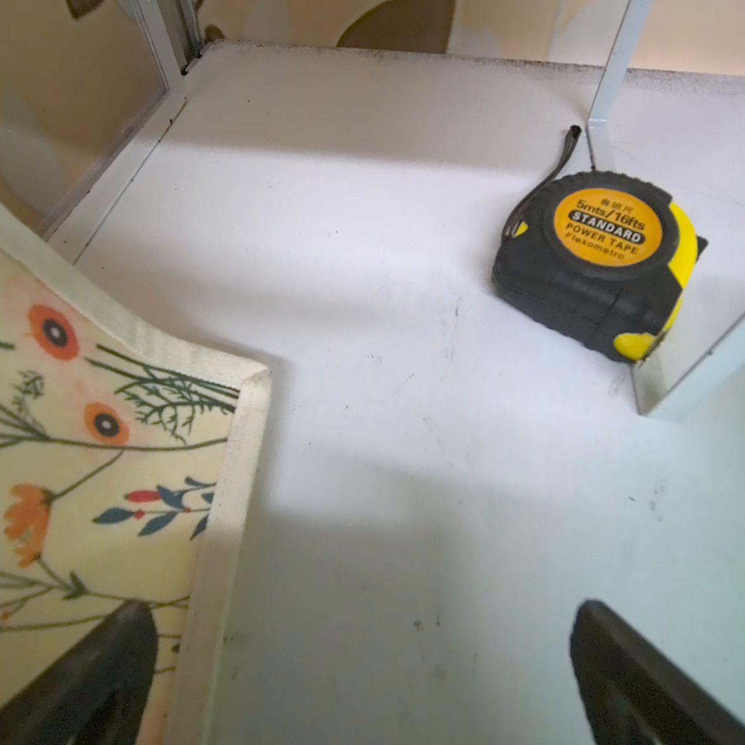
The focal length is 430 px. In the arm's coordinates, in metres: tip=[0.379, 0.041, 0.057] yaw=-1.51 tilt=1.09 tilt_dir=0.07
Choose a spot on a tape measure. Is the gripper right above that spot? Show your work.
Tape measure: at (602, 248)
Where the gripper would land: (363, 652)
Error right in the picture ~ 0.096 m
Error up in the picture ~ 0.124 m
Picture right, in the arm's axes = (cos(yaw), sin(yaw)) = (cos(-1.51), sin(-1.51)) = (0.061, -0.998)
Picture up, in the arm's axes = (-sin(yaw), cos(yaw)) = (0.998, 0.061)
Move = error right * picture right + error up * picture up = 0.096 * (0.061, -0.998) + 0.124 * (0.998, 0.061) = (0.130, -0.088) m
Target = tip + move = (0.379, 0.041) + (0.130, -0.088) = (0.509, -0.047) m
Distance to move = sqrt(0.130**2 + (-0.088)**2) = 0.157 m
Lined up (within 0.02 m)? 0.157 >= 0.02, so no
